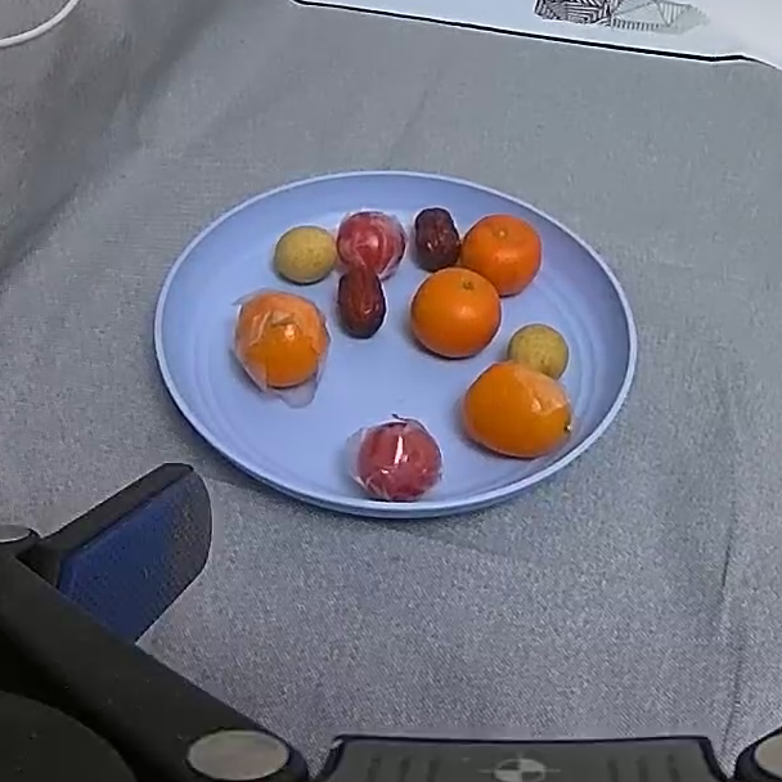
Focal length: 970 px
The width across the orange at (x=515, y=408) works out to 4.1 cm.
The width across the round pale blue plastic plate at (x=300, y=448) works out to 19.7 cm.
